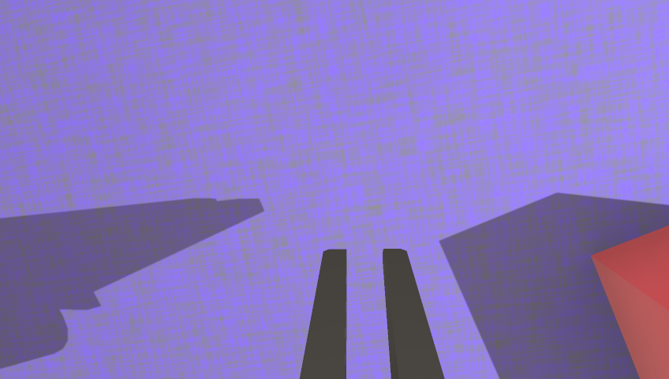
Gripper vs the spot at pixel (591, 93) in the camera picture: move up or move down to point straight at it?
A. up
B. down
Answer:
A
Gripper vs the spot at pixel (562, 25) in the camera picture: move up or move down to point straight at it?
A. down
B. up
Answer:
B
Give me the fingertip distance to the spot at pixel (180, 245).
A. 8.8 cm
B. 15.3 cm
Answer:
A
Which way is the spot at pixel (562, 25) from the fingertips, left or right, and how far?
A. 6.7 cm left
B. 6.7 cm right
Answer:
B
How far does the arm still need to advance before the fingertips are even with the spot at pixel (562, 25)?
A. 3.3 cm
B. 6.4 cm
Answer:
B
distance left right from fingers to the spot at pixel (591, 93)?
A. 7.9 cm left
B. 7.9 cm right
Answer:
B
